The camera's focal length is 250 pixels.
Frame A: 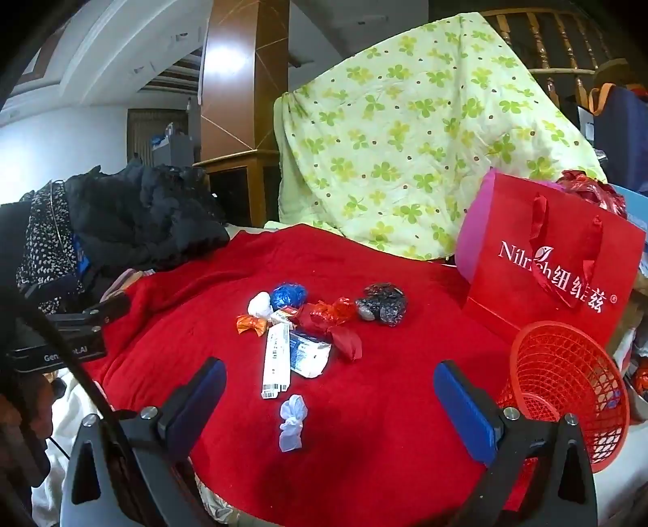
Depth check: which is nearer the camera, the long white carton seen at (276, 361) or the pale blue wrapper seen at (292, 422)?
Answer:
When the long white carton seen at (276, 361) and the pale blue wrapper seen at (292, 422) are compared by distance to the camera, the closer is the pale blue wrapper.
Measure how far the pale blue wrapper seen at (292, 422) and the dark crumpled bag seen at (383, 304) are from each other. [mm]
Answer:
The estimated distance from the dark crumpled bag seen at (383, 304) to the pale blue wrapper seen at (292, 422) is 302 millimetres.
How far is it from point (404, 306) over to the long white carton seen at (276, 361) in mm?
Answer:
The straight-line distance between point (404, 306) and the long white carton seen at (276, 361) is 280 millimetres.
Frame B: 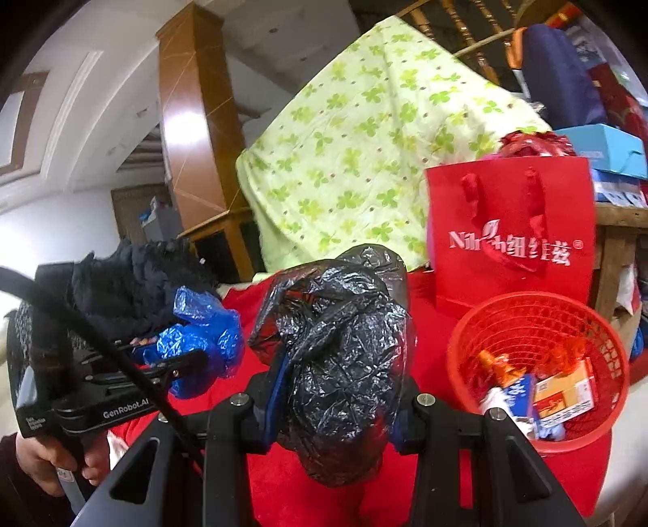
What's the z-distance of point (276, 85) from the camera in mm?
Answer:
From the viewpoint of this photo, point (276, 85) is 2620 millimetres away.
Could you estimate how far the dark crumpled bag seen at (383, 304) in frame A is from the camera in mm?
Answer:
The distance between the lens and the dark crumpled bag seen at (383, 304) in frame A is 505 millimetres.
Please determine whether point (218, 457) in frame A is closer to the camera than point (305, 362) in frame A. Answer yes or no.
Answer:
yes
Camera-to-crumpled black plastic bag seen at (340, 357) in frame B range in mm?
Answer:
The z-distance from the camera to the crumpled black plastic bag seen at (340, 357) in frame B is 90 millimetres.
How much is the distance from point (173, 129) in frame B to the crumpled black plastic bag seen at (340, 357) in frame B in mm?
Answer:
Taking depth into account, point (173, 129) in frame B and the crumpled black plastic bag seen at (340, 357) in frame B are 1675 millimetres apart.
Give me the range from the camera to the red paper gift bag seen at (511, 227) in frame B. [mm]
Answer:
From where the picture was taken, the red paper gift bag seen at (511, 227) in frame B is about 331 millimetres away.
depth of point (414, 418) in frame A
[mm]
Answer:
The photo places point (414, 418) in frame A at a depth of 303 millimetres.
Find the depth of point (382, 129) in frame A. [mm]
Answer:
The distance between the camera and point (382, 129) in frame A comes out to 963 millimetres.
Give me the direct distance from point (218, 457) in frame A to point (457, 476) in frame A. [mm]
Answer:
The segment joining point (218, 457) in frame A and point (457, 476) in frame A has a length of 311 millimetres.
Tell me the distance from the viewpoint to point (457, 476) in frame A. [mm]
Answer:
The camera sees point (457, 476) in frame A at a depth of 211 millimetres.
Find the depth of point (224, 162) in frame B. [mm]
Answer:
Point (224, 162) in frame B lies at roughly 1159 millimetres from the camera.
